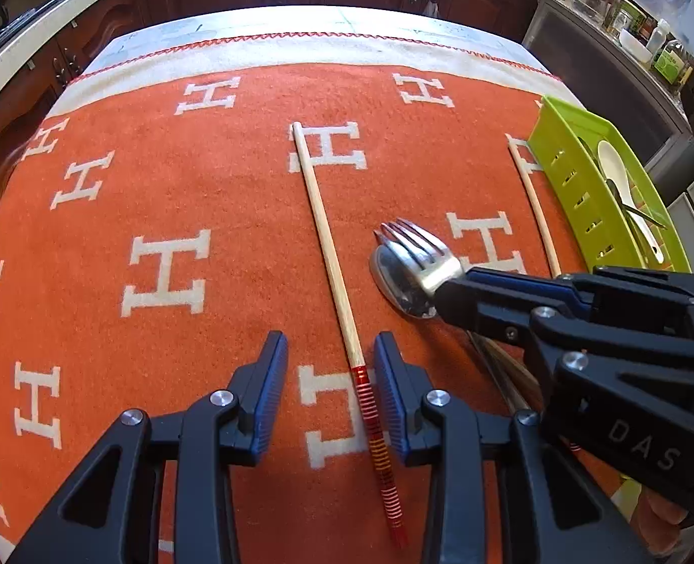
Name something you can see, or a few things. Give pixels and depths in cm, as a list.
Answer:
- orange cloth [220, 191]: 15.6 cm
- chopstick [328, 246]: 14.8 cm

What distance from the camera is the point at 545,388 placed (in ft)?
0.216

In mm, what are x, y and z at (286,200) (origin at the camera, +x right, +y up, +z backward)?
(-32, 43, -158)

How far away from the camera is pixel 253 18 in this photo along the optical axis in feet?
0.857

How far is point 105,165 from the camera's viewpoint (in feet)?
0.501

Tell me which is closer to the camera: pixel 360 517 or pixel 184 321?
pixel 360 517

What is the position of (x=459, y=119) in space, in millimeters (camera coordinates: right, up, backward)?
(91, 125, -208)

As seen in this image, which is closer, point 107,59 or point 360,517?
point 360,517

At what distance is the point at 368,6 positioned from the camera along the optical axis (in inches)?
22.30

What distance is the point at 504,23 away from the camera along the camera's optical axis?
2.003 ft

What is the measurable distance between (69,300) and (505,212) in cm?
26.6

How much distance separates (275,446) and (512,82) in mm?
394

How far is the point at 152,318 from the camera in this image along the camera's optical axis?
0.125 meters

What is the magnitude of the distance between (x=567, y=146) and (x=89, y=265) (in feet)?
1.048

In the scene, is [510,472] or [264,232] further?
[264,232]

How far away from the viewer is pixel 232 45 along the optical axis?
223 millimetres

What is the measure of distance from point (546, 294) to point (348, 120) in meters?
0.163

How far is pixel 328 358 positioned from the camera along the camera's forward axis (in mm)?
130
